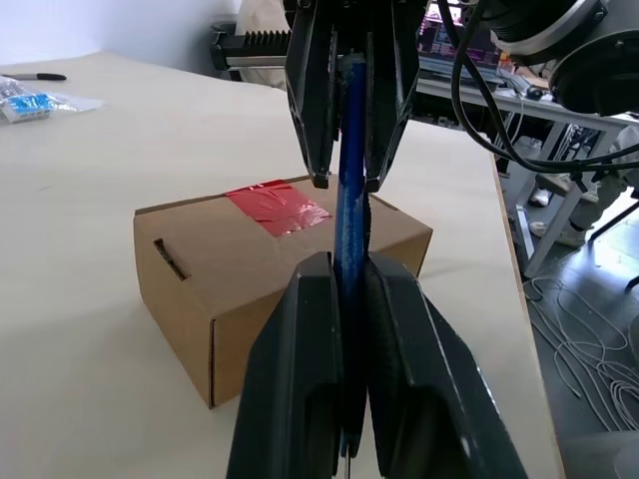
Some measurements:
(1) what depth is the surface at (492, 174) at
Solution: 52.8 centimetres.
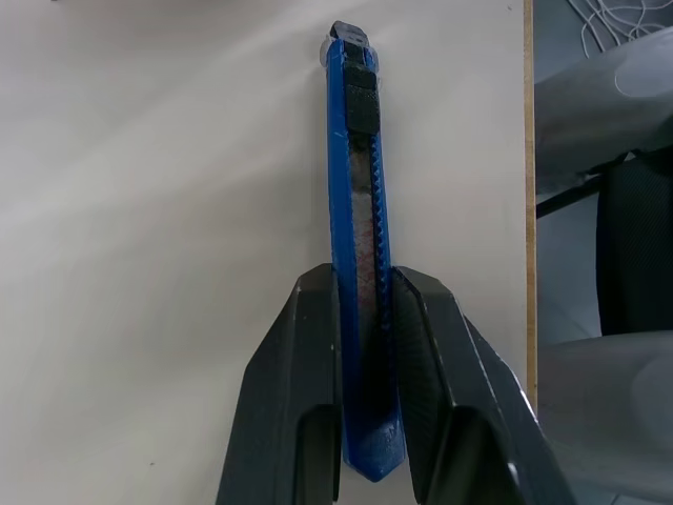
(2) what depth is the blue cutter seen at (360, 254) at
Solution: 9.7 centimetres.
